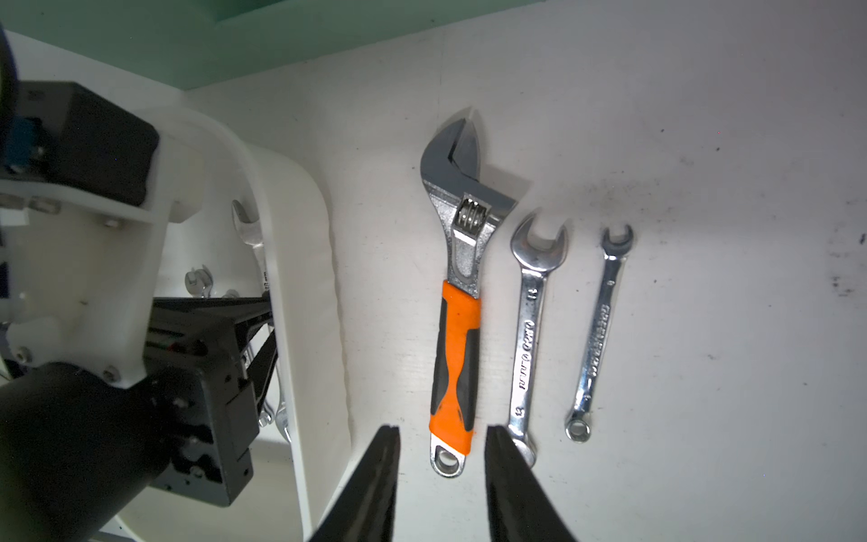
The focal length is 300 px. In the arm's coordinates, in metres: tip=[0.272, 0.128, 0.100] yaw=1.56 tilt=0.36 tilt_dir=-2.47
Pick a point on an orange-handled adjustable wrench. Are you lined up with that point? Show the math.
Orange-handled adjustable wrench: pixel (458, 338)
Going straight down, the gripper lands at: (469, 337)
Offset right in the image ≈ -0.006 m
Offset up in the image ≈ -0.001 m
Image right, in the arm's axes = (cos(yaw), sin(yaw)) = (cos(1.56), sin(1.56)) = (0.011, 1.000)
Image up, in the arm's axes = (-sin(yaw), cos(yaw)) = (-1.000, 0.011)
Move = offset right × image right + offset up × image up = -0.006 × (0.011, 1.000) + (-0.001) × (-1.000, 0.011) = (0.001, -0.006) m
Goal = tip + move = (0.272, 0.128) + (0.001, -0.006) = (0.273, 0.122) m
Length of the move = √(0.001² + (-0.006)²) = 0.006 m
Lined up (within 0.02 m)? 0.006 < 0.02, so yes
